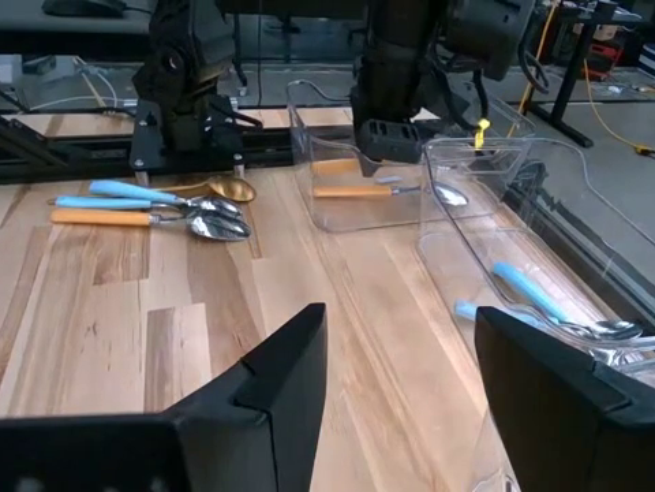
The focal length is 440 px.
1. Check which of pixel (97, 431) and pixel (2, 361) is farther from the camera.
Pixel (2, 361)
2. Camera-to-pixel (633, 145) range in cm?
About 284.4 centimetres
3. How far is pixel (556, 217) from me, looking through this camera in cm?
About 47.0 centimetres
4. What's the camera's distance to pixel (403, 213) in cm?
About 49.8 centimetres
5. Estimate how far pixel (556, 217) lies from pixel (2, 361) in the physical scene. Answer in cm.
About 51.4 centimetres
